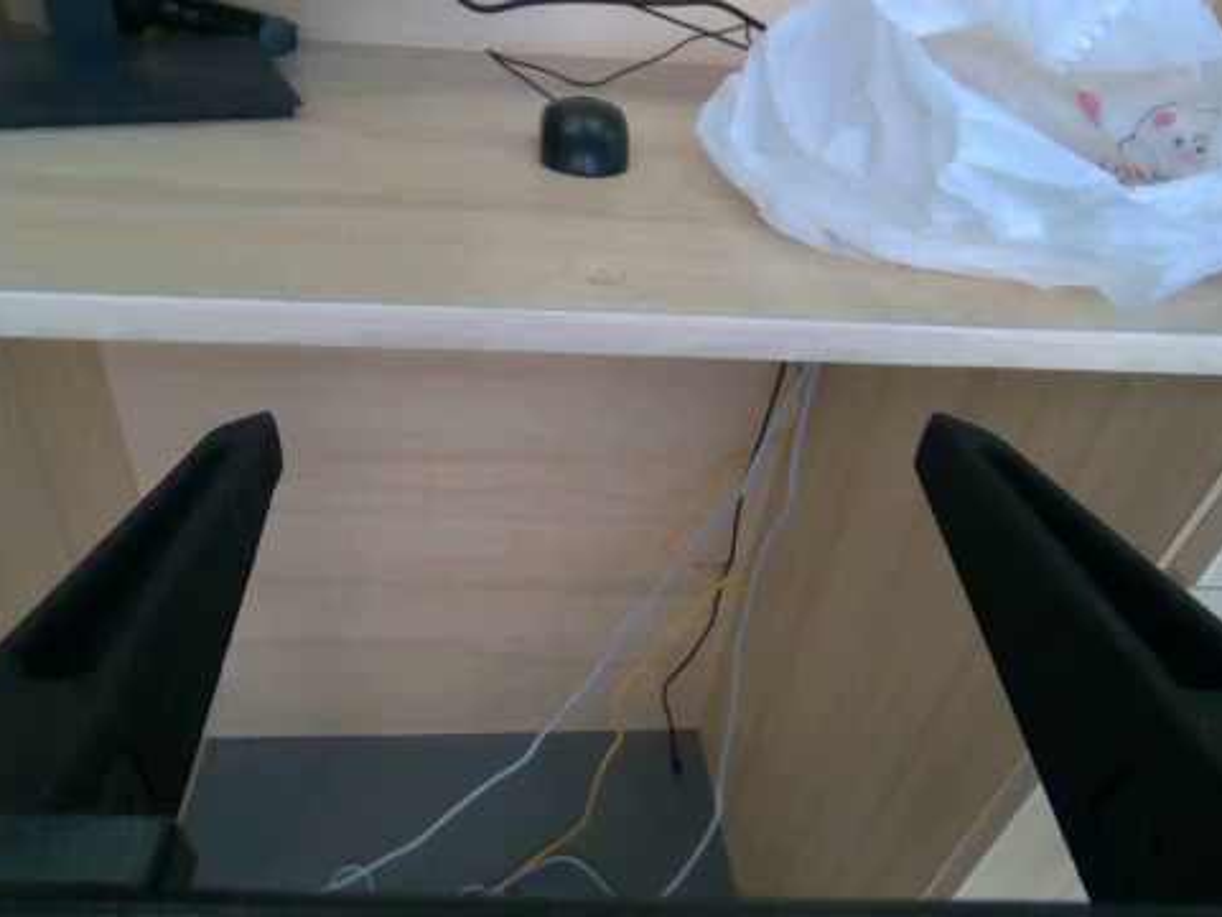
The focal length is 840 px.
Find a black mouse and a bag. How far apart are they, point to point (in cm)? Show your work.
Black mouse: at (586, 128), depth ≈ 48.3 cm
Bag: at (994, 138), depth ≈ 32.2 cm
Offset in the image plane ≈ 16.5 cm
Depth offset = 48.3 - 32.2 = 16.1 cm
Distance = √(offset in the image plane² + depth offset²) = √(16.5² + 16.1²) = 23.1 cm
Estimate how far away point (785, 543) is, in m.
0.985
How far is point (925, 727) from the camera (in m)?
0.717
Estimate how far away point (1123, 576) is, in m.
0.099
